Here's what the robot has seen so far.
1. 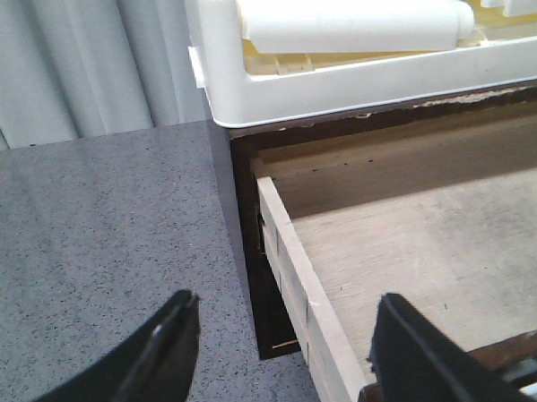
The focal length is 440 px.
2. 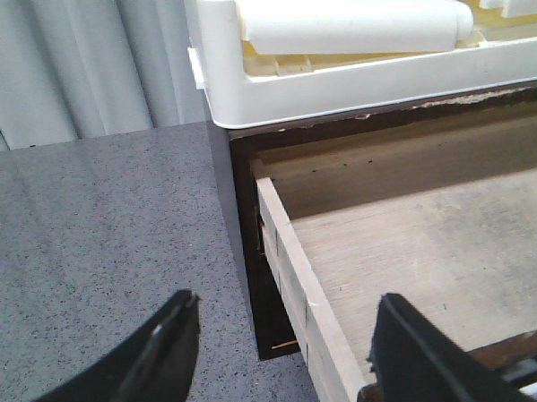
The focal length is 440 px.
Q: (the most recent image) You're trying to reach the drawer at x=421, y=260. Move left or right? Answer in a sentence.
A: Pretty sure it's right.
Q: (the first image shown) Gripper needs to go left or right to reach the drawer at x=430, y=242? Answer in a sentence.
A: I'm going with right.
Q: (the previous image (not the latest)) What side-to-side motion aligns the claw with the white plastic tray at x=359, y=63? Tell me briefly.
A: Close to 4.6 centimeters to the right.
